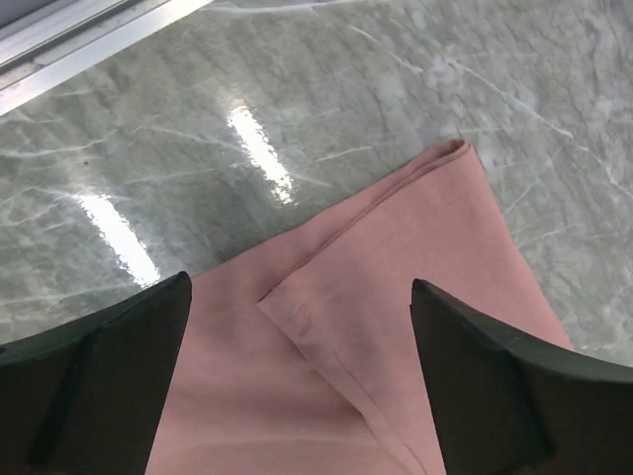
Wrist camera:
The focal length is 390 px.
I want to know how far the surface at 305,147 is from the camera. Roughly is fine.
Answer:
8 inches
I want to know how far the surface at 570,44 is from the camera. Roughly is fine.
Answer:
9 inches
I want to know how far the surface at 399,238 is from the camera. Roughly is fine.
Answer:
9 inches
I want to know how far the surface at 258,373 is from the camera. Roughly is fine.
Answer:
9 inches
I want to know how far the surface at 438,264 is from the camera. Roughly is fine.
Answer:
9 inches
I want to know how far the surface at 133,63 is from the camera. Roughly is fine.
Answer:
7 inches
